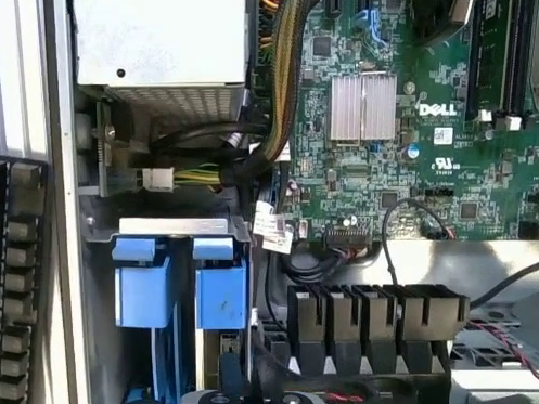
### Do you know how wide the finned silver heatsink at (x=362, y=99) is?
Approximately 44 mm.

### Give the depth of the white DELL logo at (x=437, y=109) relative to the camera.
Depth: 297 mm.

